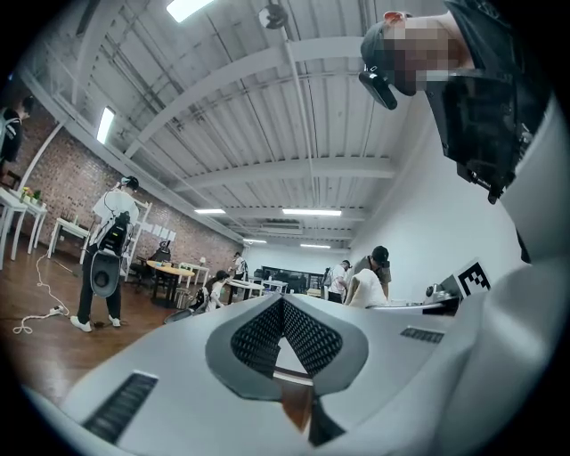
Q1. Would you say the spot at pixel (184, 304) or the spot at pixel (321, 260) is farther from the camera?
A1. The spot at pixel (321, 260) is farther.

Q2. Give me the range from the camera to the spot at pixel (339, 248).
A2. Close to 5.00 m.

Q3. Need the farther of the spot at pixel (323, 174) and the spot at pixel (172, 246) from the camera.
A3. Farther: the spot at pixel (172, 246)

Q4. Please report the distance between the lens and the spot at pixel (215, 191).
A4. Roughly 3.64 m.

